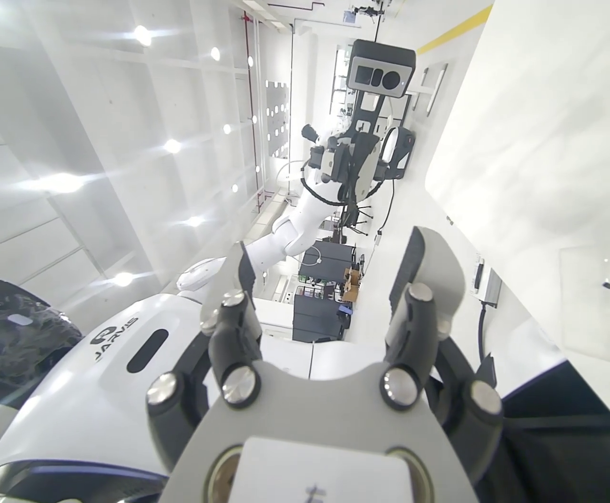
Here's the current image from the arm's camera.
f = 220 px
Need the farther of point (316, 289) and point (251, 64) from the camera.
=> point (251, 64)
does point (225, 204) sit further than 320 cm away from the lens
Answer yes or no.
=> yes
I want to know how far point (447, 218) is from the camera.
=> 171 cm
